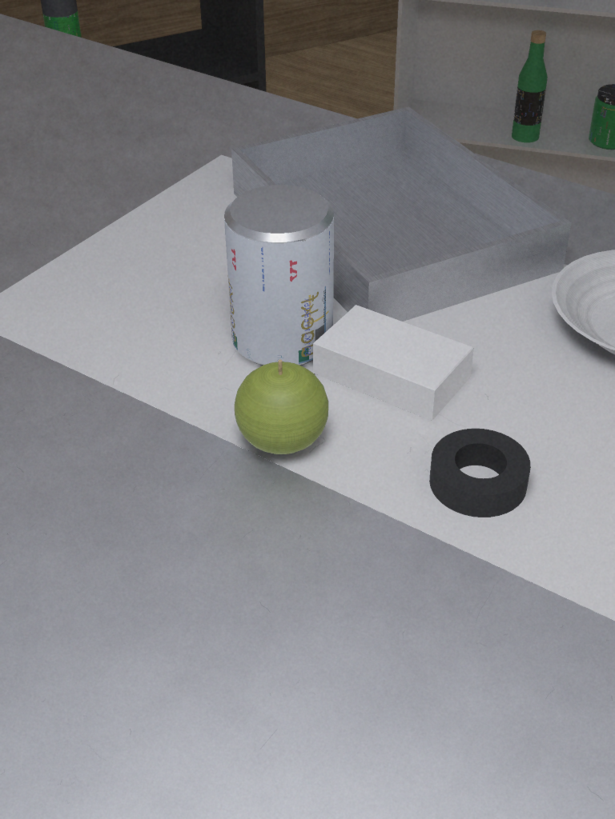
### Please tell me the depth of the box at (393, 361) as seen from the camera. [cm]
72.4 cm

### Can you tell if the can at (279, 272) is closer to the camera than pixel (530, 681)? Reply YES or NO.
NO

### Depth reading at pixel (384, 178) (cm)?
97.4 cm

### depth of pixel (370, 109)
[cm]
320.5 cm

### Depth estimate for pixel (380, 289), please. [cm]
77.7 cm

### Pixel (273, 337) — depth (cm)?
74.2 cm

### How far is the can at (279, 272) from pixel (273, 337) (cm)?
5.3 cm

